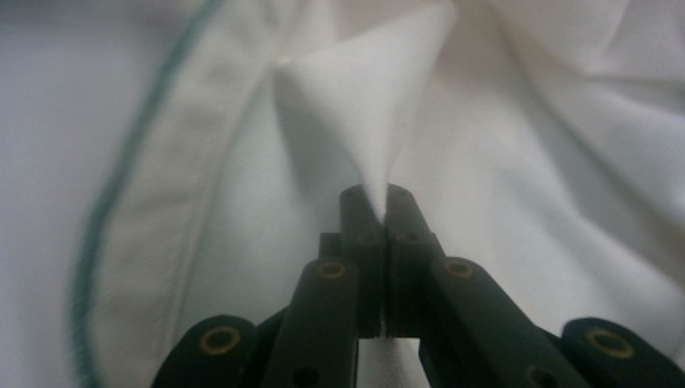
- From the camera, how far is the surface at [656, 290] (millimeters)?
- 121 mm
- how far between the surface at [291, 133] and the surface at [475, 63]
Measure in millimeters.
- 100 mm
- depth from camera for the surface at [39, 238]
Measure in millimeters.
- 140 mm
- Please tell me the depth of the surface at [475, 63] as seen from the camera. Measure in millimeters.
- 170 mm
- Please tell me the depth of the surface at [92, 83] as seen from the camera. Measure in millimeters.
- 174 mm
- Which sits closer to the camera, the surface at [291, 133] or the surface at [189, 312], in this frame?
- the surface at [189, 312]
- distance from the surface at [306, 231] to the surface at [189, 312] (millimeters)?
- 46 mm
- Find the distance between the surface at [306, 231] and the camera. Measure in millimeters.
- 122 mm
